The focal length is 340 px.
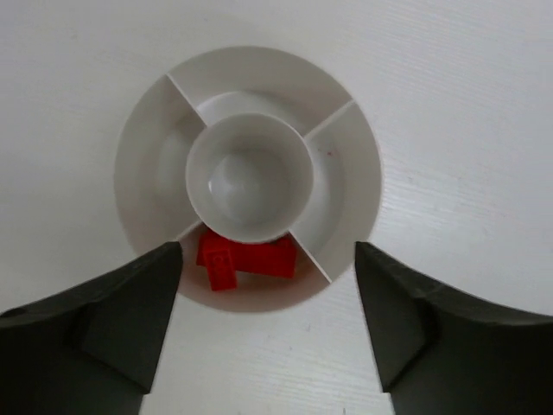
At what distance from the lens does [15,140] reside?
0.857 feet

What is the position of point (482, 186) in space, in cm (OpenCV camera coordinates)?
(17.9, -2.3, 29.5)

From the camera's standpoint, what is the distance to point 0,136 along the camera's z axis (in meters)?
0.260

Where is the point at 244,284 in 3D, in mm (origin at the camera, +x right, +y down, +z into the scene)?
(-22, 47, 220)

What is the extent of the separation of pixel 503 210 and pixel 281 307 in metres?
0.232

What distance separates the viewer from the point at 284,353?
283 mm

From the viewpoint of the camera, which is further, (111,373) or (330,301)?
(330,301)

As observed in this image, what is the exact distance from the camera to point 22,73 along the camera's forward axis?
0.261m

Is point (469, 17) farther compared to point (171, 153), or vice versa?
point (469, 17)

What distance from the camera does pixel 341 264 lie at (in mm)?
199

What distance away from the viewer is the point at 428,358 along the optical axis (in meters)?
0.078

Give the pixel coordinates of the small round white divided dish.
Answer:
[251,62]

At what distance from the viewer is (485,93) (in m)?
0.294

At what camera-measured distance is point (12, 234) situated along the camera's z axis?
0.861ft

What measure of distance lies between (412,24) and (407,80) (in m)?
0.049

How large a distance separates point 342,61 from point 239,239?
0.655 ft

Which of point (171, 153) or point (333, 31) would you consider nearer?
point (171, 153)

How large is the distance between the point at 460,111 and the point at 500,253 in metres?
0.131
